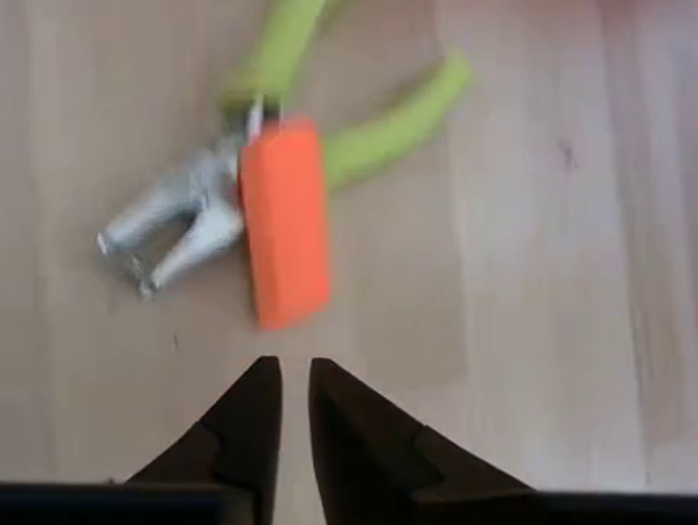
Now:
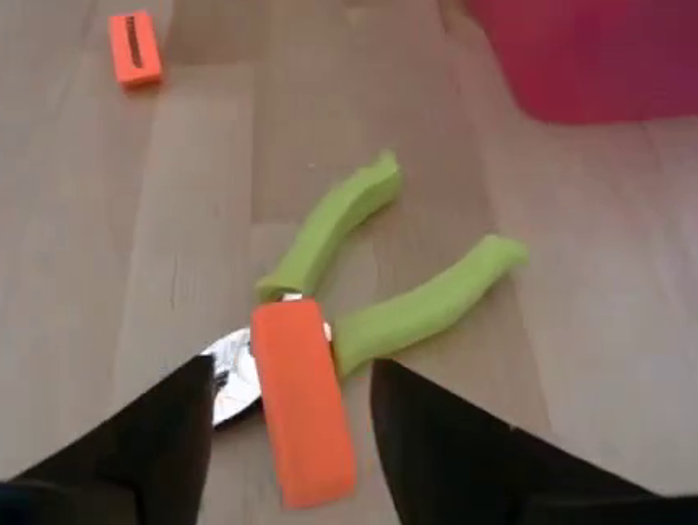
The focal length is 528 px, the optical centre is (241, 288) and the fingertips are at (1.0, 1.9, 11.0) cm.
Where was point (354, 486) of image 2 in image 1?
[320, 308]
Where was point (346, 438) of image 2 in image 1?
[327, 270]
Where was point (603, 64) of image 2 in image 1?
out of view
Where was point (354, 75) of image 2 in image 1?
out of view
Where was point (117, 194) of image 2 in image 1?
out of view
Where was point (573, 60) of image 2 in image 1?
out of view
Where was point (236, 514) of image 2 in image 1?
[214, 337]
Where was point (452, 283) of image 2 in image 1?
[420, 109]
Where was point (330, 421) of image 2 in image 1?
[316, 252]
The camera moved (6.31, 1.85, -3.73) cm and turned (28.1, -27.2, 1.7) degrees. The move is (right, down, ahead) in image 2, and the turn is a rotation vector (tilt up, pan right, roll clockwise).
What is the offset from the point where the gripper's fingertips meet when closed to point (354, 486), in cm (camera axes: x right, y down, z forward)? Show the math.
In image 1: (320, 308)
Lens distortion: small
Corrected for the turn = (320, 308) rotated by (-28.1, 27.2, -1.7) degrees = (679, 637)
Parallax in x = 679 - 354 = 325 px
Pixels from centre = 679 - 241 = 438 px
Depth = (focal length * move right - pixels from centre * move ahead) / parallax = (528 * 6.31 - 438 * (-3.73)) / 325 = (3331.68 - (-1633.74)) / 325 = 4965.42 / 325 = 15.3 cm
Right of the camera = (x - centre x) * depth / focal length = (354 - 241) * 15.3 / 528 = 3.3 cm
Down from the camera = (y - centre y) * depth / focal length = (486 - 288) * 15.3 / 528 = 5.7 cm
From the fingertips = (right, down, depth) - fingertips = (3.3, 5.7, 15.3) - (1.0, 1.9, 11.0) = (2.3, 3.8, 4.3) cm
Would closing now pinch that exact spot? no
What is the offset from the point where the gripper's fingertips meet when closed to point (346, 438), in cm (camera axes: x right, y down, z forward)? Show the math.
In image 1: (327, 270)
Lens distortion: small
Corrected for the turn = (327, 270) rotated by (-28.1, 27.2, -1.7) degrees = (676, 576)
Parallax in x = 676 - 346 = 330 px
Pixels from centre = 676 - 241 = 435 px
Depth = (focal length * move right - pixels from centre * move ahead) / parallax = (528 * 6.31 - 435 * (-3.73)) / 330 = (3331.68 - (-1622.55)) / 330 = 4954.23 / 330 = 15.0 cm
Right of the camera = (x - centre x) * depth / focal length = (346 - 241) * 15.0 / 528 = 3.0 cm
Down from the camera = (y - centre y) * depth / focal length = (438 - 288) * 15.0 / 528 = 4.3 cm
From the fingertips = (right, down, depth) - fingertips = (3.0, 4.3, 15.0) - (1.0, 1.9, 11.0) = (2.0, 2.4, 4.0) cm
Would closing now pinch that exact spot? no
